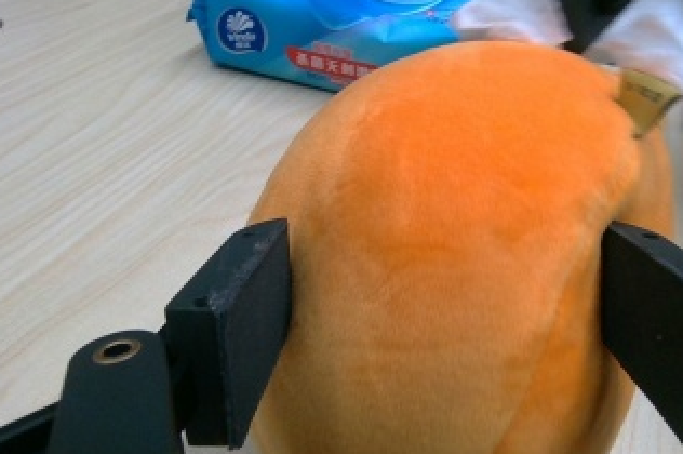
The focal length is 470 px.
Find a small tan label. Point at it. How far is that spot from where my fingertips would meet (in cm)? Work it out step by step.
Where the fingertips would meet: pixel (439, 249), depth ~ 11.4 cm
Small tan label: pixel (647, 96), depth ~ 9.3 cm
Forward = object depth - fingertip depth = 9.3 - 11.4 = -2.1 cm
Right of the fingertips ~ 4.0 cm
Down from the fingertips ~ -3.2 cm
Distance = sqrt(forward**2 + right**2 + down**2) = sqrt((-2.1)**2 + 4.0**2 + (-3.2)**2) = 5.5 cm
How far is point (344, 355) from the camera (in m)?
0.08
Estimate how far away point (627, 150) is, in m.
0.09
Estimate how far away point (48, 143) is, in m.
0.25
